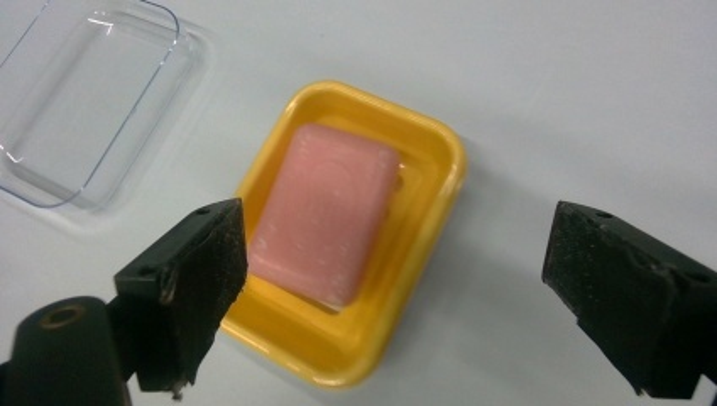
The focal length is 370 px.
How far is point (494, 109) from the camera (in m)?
0.211
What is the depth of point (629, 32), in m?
0.214
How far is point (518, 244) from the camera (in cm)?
19.1
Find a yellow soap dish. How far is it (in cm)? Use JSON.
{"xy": [322, 342], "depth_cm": 17.0}
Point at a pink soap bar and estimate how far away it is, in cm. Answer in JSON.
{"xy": [325, 208], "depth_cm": 16.3}
